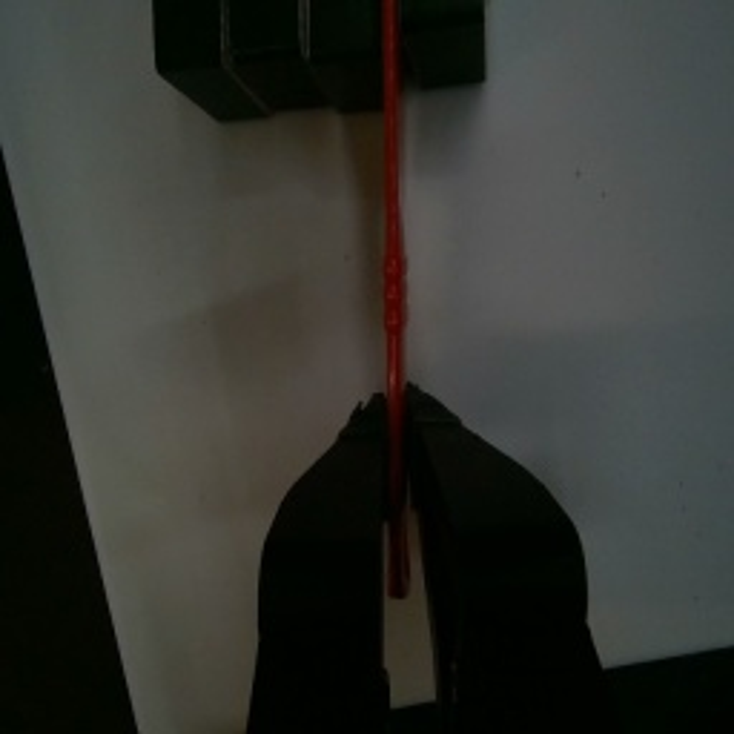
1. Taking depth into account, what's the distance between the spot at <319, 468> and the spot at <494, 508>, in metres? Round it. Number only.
0.04
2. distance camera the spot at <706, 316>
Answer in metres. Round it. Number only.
0.11
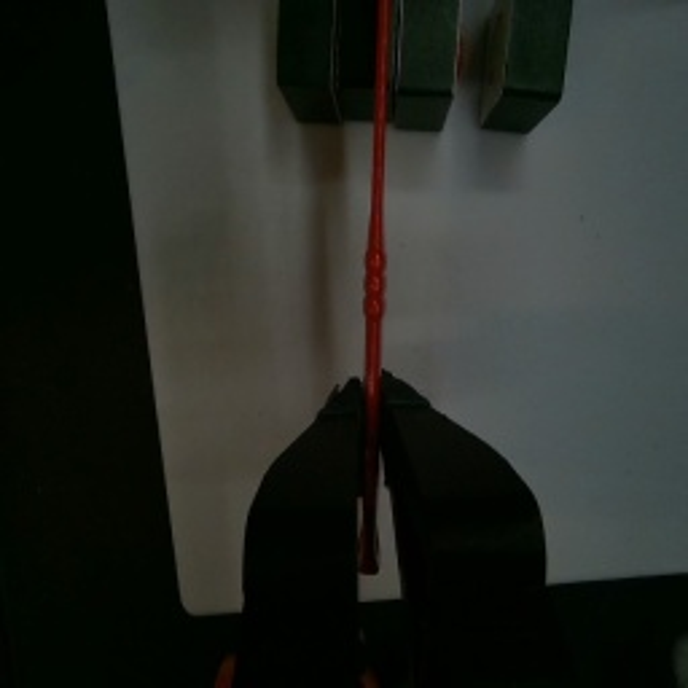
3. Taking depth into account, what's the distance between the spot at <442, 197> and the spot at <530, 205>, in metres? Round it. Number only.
0.03
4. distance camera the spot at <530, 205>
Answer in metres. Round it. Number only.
0.16
